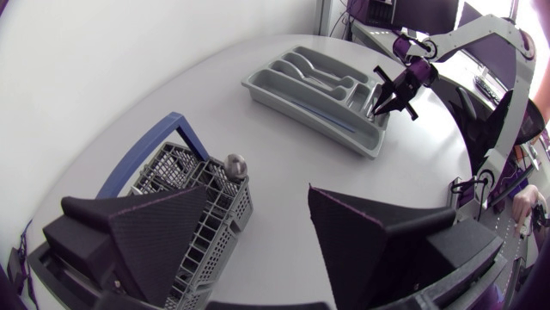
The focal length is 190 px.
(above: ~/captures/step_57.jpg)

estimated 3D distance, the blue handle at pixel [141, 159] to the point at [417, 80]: 51 cm
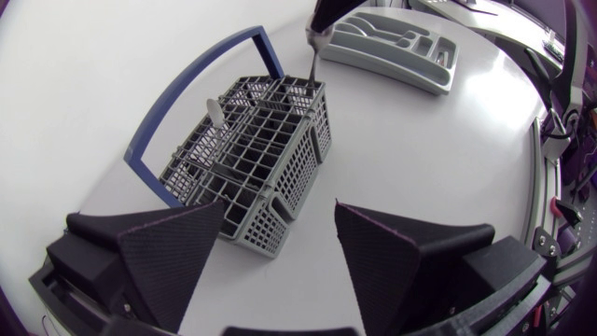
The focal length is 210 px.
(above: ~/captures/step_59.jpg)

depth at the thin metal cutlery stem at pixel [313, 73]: 25 cm
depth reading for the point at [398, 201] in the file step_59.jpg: 26 cm
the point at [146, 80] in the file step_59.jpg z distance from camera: 50 cm
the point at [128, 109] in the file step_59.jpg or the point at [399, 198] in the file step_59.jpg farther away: the point at [128, 109] in the file step_59.jpg
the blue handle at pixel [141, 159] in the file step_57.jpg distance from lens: 14 cm
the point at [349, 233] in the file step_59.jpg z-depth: 9 cm
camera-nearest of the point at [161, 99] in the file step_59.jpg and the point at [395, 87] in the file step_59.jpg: the point at [161, 99] in the file step_59.jpg
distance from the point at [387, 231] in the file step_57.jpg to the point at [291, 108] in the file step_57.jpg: 39 cm
